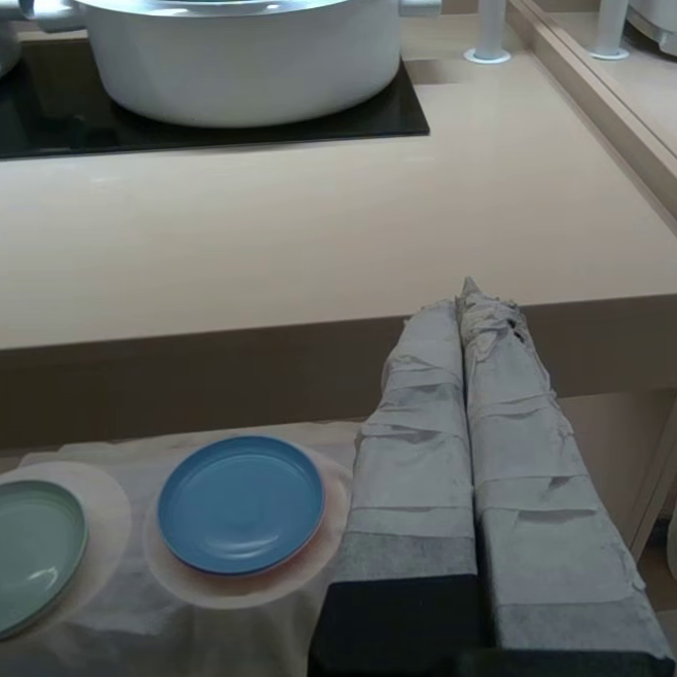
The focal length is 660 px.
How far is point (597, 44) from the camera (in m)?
0.781
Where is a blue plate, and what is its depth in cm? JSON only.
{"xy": [244, 490], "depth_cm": 79.2}
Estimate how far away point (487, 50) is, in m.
0.761
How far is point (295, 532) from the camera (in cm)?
74.5
